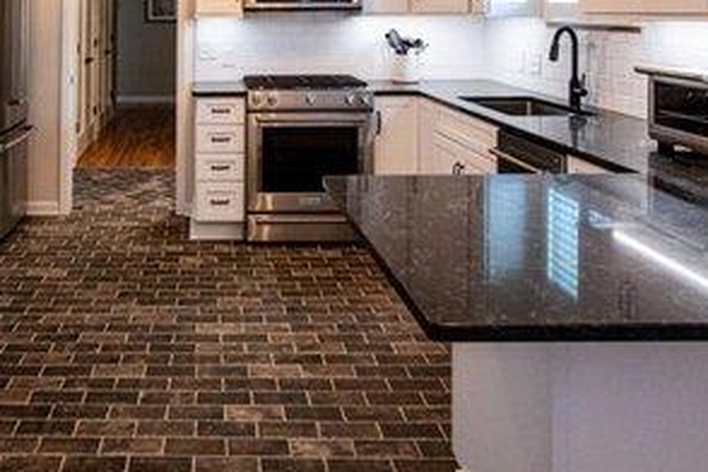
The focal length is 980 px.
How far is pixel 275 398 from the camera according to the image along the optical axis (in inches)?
140

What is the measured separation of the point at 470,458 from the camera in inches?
95.9

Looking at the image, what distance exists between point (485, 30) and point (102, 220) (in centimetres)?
292

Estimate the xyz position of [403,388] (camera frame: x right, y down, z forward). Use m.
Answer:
(0.18, 0.55, 3.61)

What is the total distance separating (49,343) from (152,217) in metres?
2.89

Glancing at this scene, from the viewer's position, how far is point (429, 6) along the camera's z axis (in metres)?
6.00

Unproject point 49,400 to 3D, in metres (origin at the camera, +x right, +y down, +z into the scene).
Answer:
(-1.04, 0.56, 3.56)

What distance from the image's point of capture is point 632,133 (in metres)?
3.74

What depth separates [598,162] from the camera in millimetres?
3082

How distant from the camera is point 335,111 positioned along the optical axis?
598 centimetres

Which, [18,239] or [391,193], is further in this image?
[18,239]

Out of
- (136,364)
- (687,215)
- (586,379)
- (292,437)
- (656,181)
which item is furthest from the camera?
(136,364)

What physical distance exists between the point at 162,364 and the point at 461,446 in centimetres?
173

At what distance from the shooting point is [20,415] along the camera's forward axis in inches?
135

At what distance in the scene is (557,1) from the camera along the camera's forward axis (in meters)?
5.21

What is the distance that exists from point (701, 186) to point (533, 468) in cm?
104

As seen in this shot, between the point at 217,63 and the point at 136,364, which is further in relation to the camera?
the point at 217,63

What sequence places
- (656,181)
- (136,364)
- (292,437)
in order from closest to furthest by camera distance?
(656,181) < (292,437) < (136,364)

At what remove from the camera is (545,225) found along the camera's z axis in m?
2.01

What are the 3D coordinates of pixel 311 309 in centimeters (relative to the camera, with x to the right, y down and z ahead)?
(-19, 34, 473)

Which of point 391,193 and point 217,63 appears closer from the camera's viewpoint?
point 391,193

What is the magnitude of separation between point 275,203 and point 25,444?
3059 millimetres

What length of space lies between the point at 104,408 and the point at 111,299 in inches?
59.0
